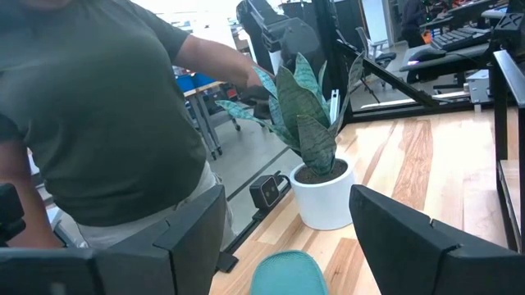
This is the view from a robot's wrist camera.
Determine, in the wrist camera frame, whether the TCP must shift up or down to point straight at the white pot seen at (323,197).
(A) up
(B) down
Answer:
(B)
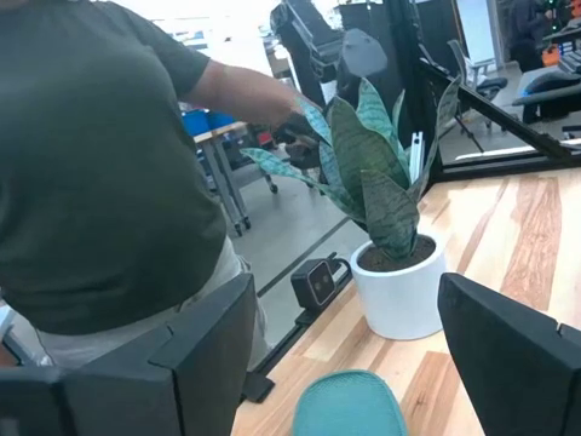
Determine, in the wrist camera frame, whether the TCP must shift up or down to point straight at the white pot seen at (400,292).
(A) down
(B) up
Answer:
(A)
